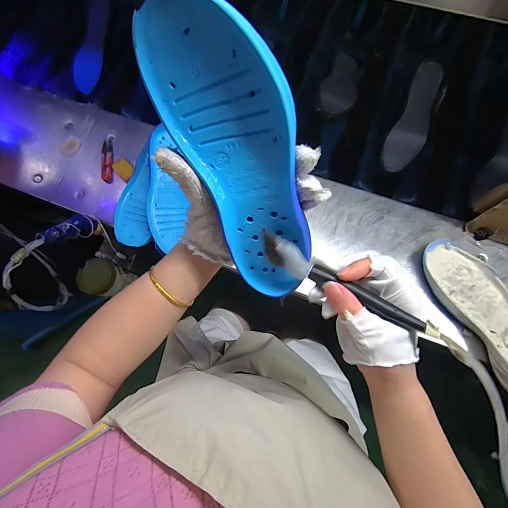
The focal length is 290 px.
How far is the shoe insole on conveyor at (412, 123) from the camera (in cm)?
61.4
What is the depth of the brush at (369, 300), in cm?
24.9
